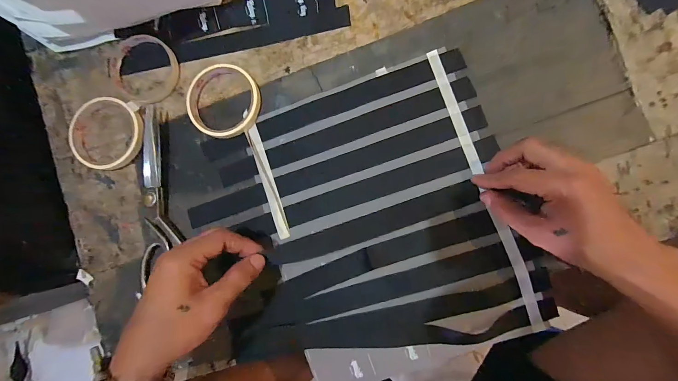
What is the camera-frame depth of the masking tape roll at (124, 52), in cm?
38.6
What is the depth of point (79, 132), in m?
0.373
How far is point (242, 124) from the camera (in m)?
0.363
